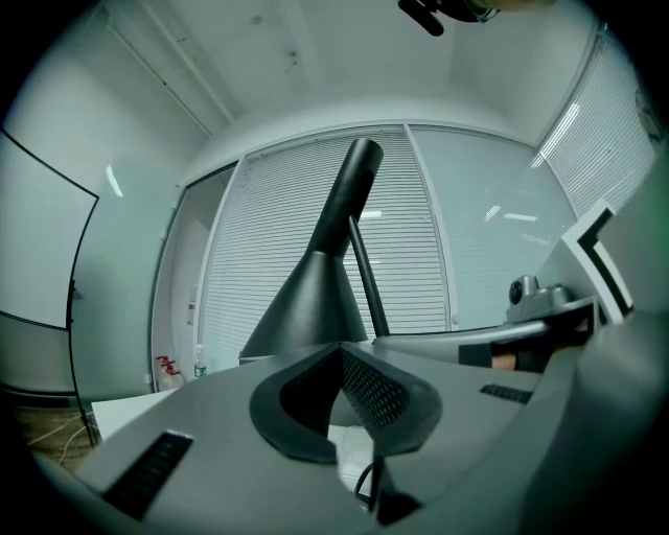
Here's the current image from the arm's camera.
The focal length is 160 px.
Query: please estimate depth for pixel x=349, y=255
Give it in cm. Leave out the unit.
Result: 65.1
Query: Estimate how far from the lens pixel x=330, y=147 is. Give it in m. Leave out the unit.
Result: 0.854
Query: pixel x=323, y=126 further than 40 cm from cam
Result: yes
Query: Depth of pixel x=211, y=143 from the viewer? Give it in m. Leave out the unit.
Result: 1.231
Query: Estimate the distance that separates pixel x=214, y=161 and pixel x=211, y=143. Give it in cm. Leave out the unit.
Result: 56.2
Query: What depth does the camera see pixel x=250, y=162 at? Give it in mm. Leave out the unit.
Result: 978
